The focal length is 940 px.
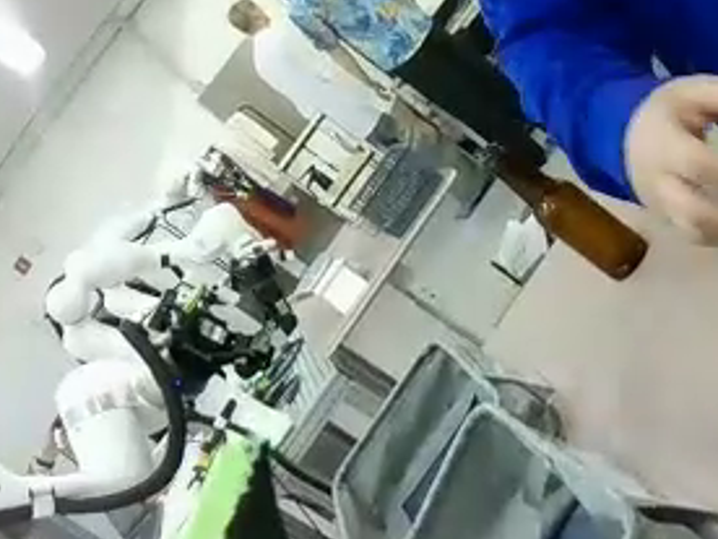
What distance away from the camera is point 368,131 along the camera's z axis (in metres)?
5.126

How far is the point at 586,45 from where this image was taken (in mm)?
777

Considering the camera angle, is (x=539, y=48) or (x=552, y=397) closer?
(x=539, y=48)

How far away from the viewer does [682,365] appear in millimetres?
733

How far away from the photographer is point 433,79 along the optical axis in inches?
179.83

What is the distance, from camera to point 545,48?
80.0 cm

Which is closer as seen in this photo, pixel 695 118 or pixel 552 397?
pixel 695 118

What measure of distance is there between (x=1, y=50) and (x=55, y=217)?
165.4cm

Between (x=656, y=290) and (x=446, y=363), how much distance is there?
0.303 meters

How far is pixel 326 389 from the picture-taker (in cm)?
243.1

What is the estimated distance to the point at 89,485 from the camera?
1.101 metres

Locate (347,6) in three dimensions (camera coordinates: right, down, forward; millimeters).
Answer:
(-75, -1263, 4402)

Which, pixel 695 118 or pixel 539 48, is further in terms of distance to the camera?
pixel 539 48

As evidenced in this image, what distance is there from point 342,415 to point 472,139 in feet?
9.279

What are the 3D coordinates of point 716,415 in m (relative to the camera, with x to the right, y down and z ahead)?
(0.259, 0.111, 0.646)

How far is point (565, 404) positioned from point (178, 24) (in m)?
5.403

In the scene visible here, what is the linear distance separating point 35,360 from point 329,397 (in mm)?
3868

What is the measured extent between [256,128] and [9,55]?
1873 millimetres

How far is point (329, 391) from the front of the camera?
2.434m

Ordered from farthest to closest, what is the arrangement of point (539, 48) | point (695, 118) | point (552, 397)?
point (552, 397), point (539, 48), point (695, 118)

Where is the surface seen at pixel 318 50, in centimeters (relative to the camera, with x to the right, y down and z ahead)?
(-23.0, -115.5, 488.9)

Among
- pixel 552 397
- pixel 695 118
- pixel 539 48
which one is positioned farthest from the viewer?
pixel 552 397

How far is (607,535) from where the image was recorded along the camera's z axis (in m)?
0.662
